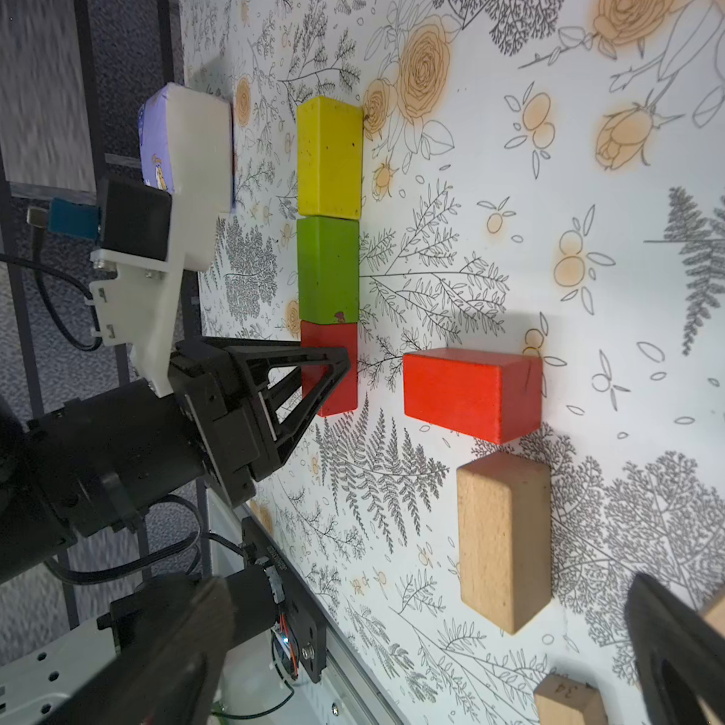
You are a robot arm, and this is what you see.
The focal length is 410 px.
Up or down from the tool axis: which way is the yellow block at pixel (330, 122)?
In gripper coordinates, pointing straight at the yellow block at pixel (330, 122) requires the gripper to move up.
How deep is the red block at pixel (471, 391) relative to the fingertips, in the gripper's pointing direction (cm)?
The red block at pixel (471, 391) is 8.0 centimetres ahead.
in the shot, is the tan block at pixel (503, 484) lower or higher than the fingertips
The tan block at pixel (503, 484) is higher in the shot.
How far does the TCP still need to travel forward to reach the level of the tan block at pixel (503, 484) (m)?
About 0.060 metres along the axis.
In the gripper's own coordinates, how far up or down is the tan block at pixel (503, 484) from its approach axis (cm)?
In the gripper frame, the vertical correction needed to align with the tan block at pixel (503, 484) is 2.2 centimetres down.
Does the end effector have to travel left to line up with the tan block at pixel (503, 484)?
no
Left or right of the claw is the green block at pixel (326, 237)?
Left!
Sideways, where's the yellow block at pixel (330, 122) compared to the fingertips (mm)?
Best guess: 56 millimetres left.
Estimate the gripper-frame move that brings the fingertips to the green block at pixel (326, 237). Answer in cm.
The fingertips will meet the green block at pixel (326, 237) after a gripper-frame move of 6.1 centimetres left, 4.2 centimetres up and 19.2 centimetres forward.
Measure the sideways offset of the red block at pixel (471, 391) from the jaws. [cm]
That's 1.9 centimetres right.
